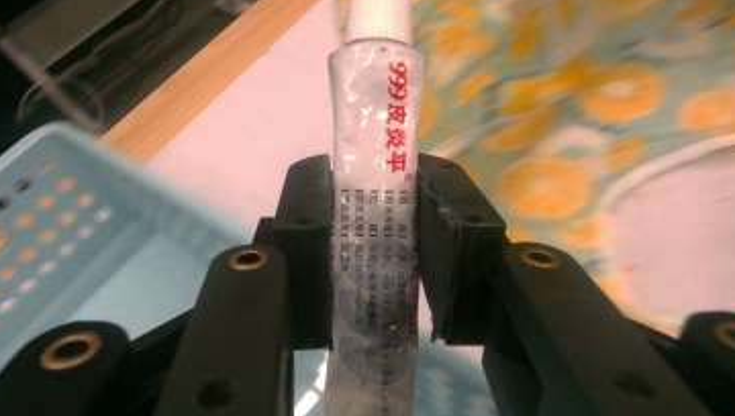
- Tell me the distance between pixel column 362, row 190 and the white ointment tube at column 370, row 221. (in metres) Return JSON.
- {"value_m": 0.007}
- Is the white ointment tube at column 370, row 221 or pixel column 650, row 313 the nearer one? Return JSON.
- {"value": "white ointment tube at column 370, row 221"}
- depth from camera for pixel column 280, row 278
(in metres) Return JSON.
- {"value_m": 0.072}
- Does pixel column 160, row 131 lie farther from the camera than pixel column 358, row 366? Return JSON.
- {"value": true}
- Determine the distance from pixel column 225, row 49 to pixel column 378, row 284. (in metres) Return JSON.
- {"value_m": 0.394}
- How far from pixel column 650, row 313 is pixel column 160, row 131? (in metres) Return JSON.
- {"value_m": 0.367}
